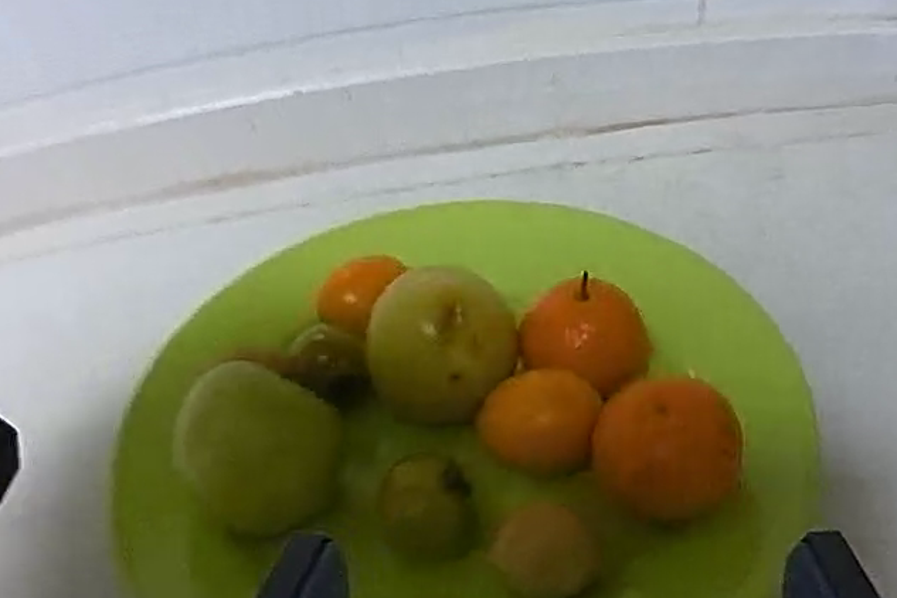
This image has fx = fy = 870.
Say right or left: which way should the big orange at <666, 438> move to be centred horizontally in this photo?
Left.
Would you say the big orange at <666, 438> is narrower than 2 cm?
No.
